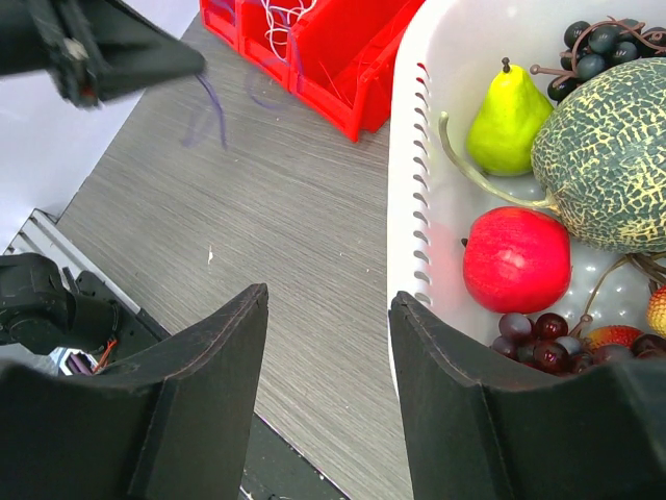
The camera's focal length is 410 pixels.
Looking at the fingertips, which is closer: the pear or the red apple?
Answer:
red apple
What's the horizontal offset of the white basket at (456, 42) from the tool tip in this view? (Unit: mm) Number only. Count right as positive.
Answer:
+86
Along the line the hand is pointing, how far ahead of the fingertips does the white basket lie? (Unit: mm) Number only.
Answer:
206
